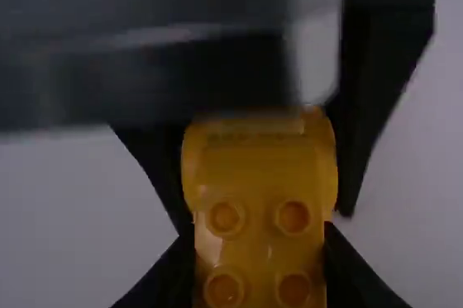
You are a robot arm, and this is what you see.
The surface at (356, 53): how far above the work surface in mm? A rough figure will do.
roughly 64mm
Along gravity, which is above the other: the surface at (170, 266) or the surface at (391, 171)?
the surface at (170, 266)
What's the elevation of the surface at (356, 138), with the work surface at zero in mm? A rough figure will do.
roughly 40mm
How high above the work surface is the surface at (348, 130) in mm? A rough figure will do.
roughly 42mm
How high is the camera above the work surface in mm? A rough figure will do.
roughly 142mm
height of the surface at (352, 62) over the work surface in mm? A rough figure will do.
roughly 61mm
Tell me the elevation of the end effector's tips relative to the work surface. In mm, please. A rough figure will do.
roughly 42mm
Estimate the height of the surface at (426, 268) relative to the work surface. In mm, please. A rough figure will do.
roughly 0mm
